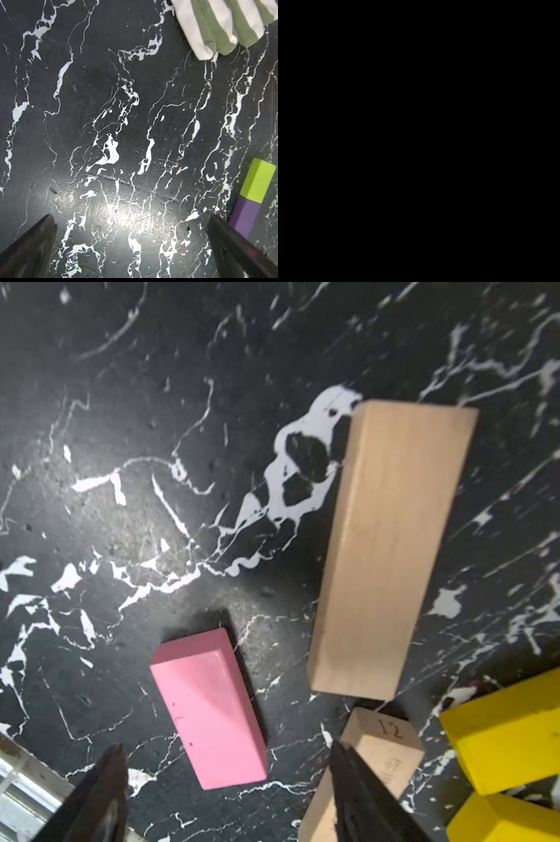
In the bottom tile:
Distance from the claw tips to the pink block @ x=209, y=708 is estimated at 3.4 centimeters.
